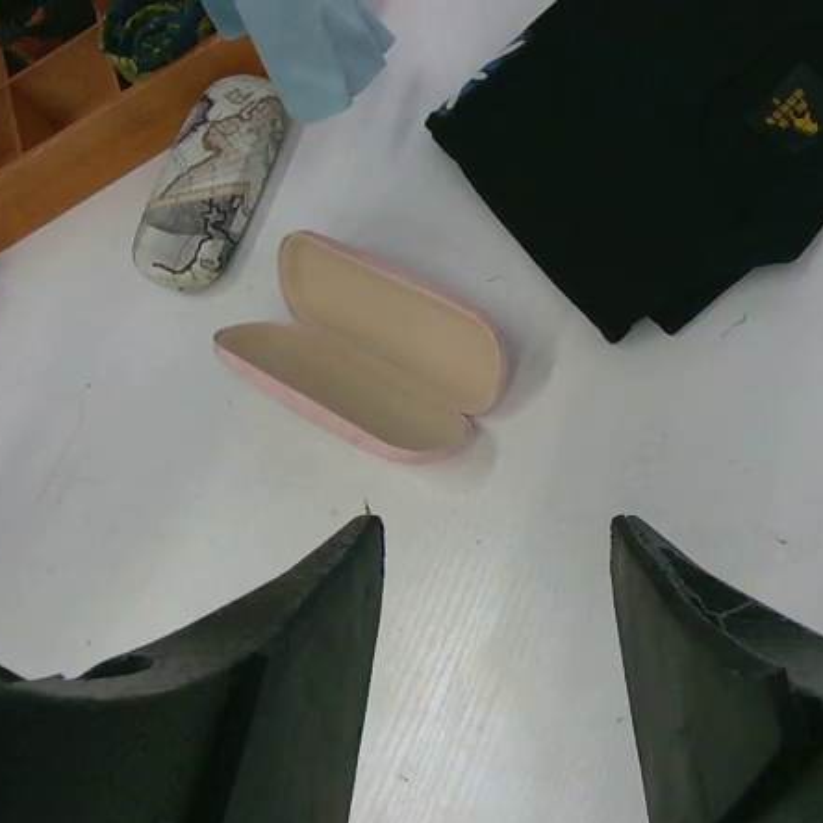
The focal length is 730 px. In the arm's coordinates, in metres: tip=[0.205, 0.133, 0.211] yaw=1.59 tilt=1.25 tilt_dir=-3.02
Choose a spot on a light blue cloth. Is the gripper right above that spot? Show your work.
Light blue cloth: at (323, 47)
Going straight down, the gripper lands at: (624, 628)
Offset right in the image: about -0.119 m
Offset up in the image: about 0.274 m
Image right, in the arm's axes = (cos(yaw), sin(yaw)) = (cos(1.59), sin(1.59)) = (-0.019, 1.000)
Image up, in the arm's axes = (-sin(yaw), cos(yaw)) = (-1.000, -0.019)
Move = offset right * image right + offset up * image up = -0.119 * (-0.019, 1.000) + 0.274 * (-1.000, -0.019) = (-0.272, -0.124) m
Target = tip + move = (0.205, 0.133) + (-0.272, -0.124) = (-0.067, 0.009) m
Length of the move = sqrt((-0.272)^2 + (-0.124)^2) = 0.299 m
Lined up (within 0.02 m)? 0.299 >= 0.02, so no
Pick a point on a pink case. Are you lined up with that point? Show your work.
Pink case: at (388, 362)
Going straight down, the gripper lands at: (624, 628)
Offset right in the image: about -0.123 m
Offset up in the image: about 0.149 m
Image right, in the arm's axes = (cos(yaw), sin(yaw)) = (cos(1.59), sin(1.59)) = (-0.019, 1.000)
Image up, in the arm's axes = (-sin(yaw), cos(yaw)) = (-1.000, -0.019)
Move = offset right * image right + offset up * image up = -0.123 * (-0.019, 1.000) + 0.149 * (-1.000, -0.019) = (-0.147, -0.126) m
Target = tip + move = (0.205, 0.133) + (-0.147, -0.126) = (0.058, 0.007) m
Length of the move = sqrt((-0.147)^2 + (-0.126)^2) = 0.194 m
Lined up (within 0.02 m)? 0.194 >= 0.02, so no
